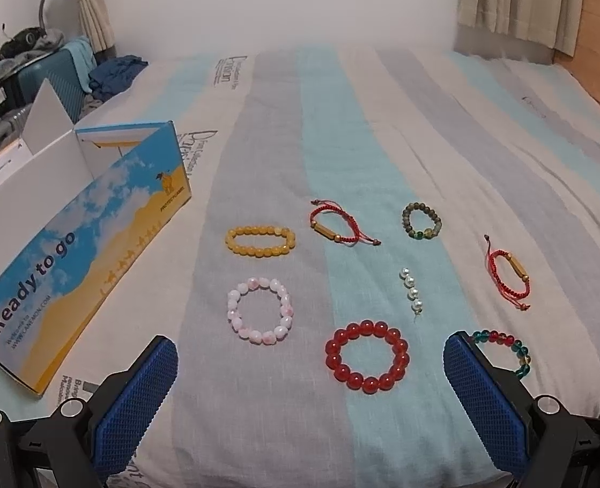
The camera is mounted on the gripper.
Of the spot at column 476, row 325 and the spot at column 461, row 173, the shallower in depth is the spot at column 476, row 325.
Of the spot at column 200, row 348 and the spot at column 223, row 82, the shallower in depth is the spot at column 200, row 348.
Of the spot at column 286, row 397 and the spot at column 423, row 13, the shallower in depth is the spot at column 286, row 397.
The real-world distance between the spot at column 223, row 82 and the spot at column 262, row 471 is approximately 0.999 meters.
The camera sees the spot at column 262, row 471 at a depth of 0.210 meters.
